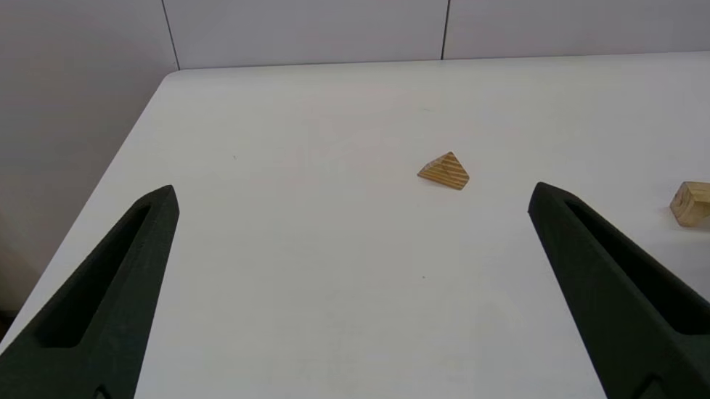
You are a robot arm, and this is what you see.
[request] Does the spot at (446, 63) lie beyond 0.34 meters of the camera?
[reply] Yep.
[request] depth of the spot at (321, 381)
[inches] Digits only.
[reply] 12.2
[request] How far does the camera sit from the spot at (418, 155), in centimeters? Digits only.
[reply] 52.5
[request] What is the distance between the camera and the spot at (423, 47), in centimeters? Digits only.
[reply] 71.6
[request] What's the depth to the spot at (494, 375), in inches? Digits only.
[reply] 12.4
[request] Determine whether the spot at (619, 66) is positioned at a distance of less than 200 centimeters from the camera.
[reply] Yep.
